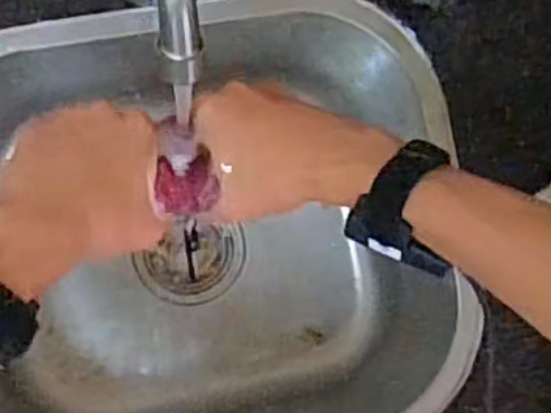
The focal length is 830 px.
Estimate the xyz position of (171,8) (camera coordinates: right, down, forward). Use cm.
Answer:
(-4.7, -8.9, 37.9)

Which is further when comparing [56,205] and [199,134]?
[199,134]

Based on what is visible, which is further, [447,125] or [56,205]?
[447,125]

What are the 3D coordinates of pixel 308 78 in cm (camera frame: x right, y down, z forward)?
(3.2, -12.3, 80.8)

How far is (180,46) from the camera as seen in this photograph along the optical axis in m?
0.394

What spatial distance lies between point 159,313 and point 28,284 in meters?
0.428

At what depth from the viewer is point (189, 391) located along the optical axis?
0.839 m

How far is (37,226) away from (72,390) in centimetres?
42.7

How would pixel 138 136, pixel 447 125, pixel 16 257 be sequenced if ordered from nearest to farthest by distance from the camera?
pixel 16 257, pixel 138 136, pixel 447 125

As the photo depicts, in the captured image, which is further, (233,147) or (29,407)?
(29,407)

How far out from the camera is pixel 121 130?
1.557ft

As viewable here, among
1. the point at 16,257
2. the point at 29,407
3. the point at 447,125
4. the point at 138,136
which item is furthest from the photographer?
the point at 29,407

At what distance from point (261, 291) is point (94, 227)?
1.354 ft

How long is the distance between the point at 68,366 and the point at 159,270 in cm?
12.9

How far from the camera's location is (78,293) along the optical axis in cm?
81.8

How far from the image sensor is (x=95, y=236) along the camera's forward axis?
1.457ft

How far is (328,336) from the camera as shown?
2.740 ft

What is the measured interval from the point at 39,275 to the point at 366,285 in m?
0.459

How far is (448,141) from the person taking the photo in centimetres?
68.0

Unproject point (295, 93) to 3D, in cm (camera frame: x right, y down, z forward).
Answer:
(1.9, -11.1, 81.7)

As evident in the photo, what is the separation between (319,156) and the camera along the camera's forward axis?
506 millimetres

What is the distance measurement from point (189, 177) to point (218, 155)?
23 mm

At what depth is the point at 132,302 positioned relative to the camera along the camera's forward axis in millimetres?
831
